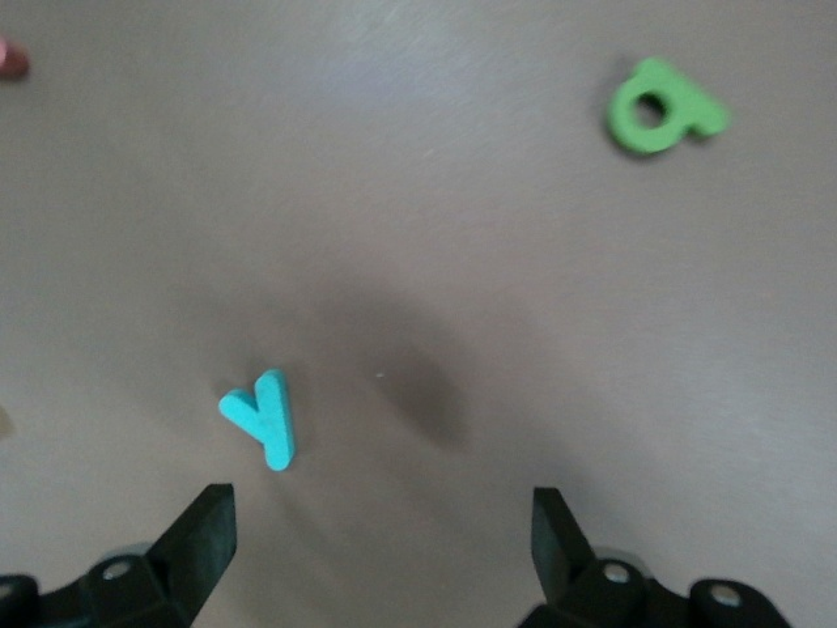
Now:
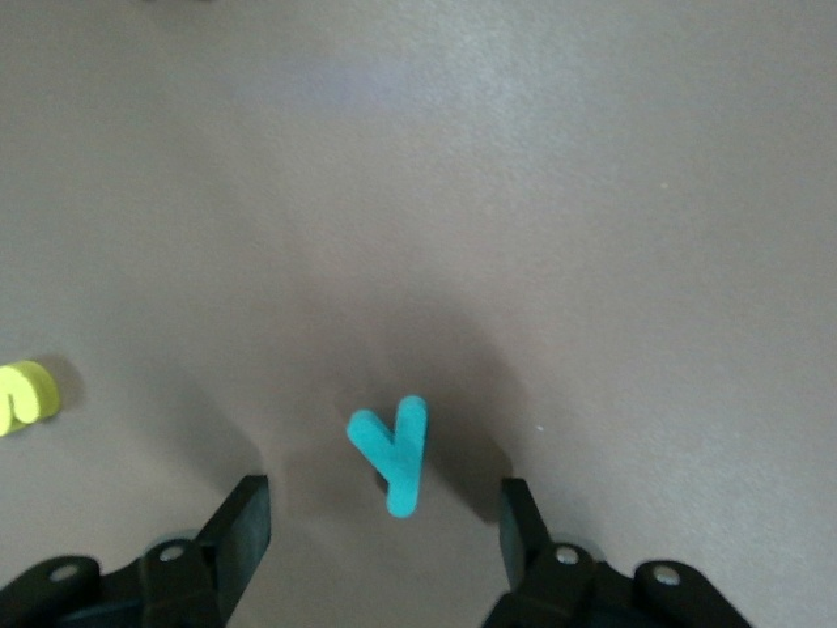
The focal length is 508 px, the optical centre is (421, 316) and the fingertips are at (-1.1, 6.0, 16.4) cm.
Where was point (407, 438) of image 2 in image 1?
[267, 405]
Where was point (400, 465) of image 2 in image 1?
[268, 427]
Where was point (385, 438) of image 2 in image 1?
[251, 408]
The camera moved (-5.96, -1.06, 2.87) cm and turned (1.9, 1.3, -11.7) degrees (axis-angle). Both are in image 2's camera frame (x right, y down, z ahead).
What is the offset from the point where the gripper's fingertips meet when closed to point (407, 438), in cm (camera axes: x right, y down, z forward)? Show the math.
Same point in image 1: (267, 405)
Lens distortion: small
Corrected for the turn = (267, 405) rotated by (-1.9, -1.3, 11.7) degrees = (237, 388)
Disparity in x = 237 - 407 = -170 px
Pixels from centre = 237 - 421 = -184 px
Depth = (focal length * move right - pixels from centre * move ahead) / disparity = (508 * (-5.96) - (-184) * 2.87) / (-170) = (-3027.68 - (-528.08)) / (-170) = -2499.6 / (-170) = 14.7 cm
Right of the camera = (x - centre x) * depth / focal length = (407 - 421) * 14.7 / 508 = -0.4 cm
Down from the camera = (y - centre y) * depth / focal length = (438 - 316) * 14.7 / 508 = 3.5 cm
From the fingertips = (right, down, depth) - fingertips = (-0.4, 3.5, 14.7) - (-1.1, 6.0, 16.4) = (0.7, -2.5, -1.7) cm
Would the fingertips close on that exact spot? no
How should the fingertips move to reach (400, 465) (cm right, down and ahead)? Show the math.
Same point in image 1: (268, 427)
Lens distortion: small
Corrected for the turn = (268, 427) rotated by (-1.9, -1.3, 11.7) degrees = (233, 410)
Disparity in x = 233 - 400 = -167 px
Pixels from centre = 233 - 421 = -188 px
Depth = (focal length * move right - pixels from centre * move ahead) / disparity = (508 * (-5.96) - (-188) * 2.87) / (-167) = (-3027.68 - (-539.56)) / (-167) = -2488.12 / (-167) = 14.9 cm
Right of the camera = (x - centre x) * depth / focal length = (400 - 421) * 14.9 / 508 = -0.6 cm
Down from the camera = (y - centre y) * depth / focal length = (465 - 316) * 14.9 / 508 = 4.4 cm
From the fingertips = (right, down, depth) - fingertips = (-0.6, 4.4, 14.9) - (-1.1, 6.0, 16.4) = (0.5, -1.6, -1.5) cm
Would the fingertips close on that exact spot? maybe
